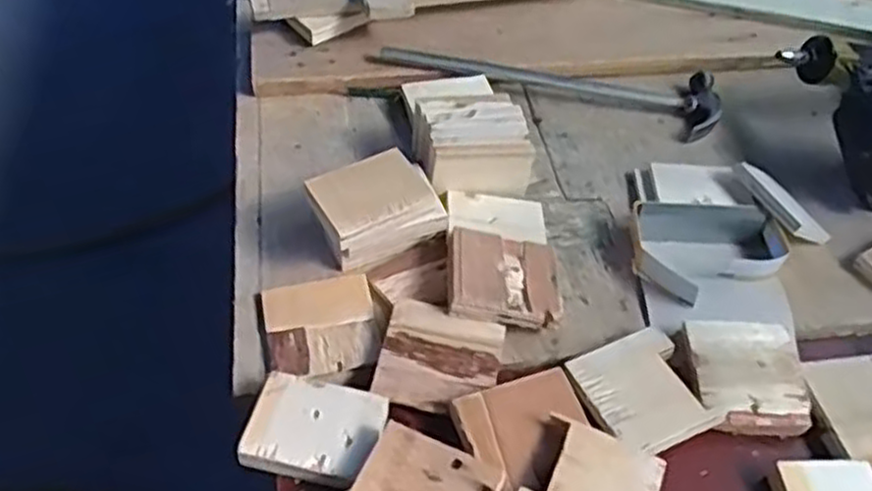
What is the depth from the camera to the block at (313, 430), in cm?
54.2
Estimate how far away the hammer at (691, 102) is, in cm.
82.1
